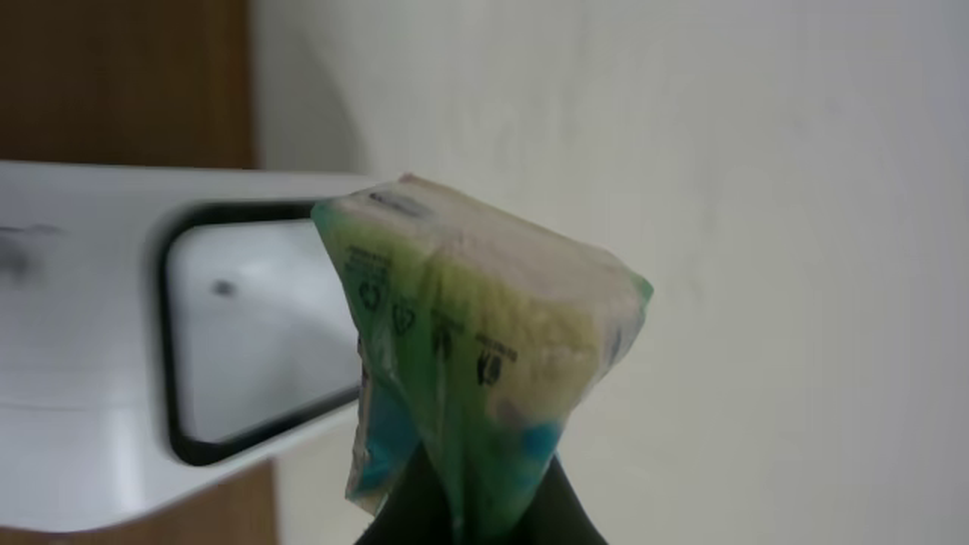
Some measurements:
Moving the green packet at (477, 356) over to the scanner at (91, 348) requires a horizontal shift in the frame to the left.
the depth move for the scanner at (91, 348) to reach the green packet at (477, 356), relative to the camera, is closer
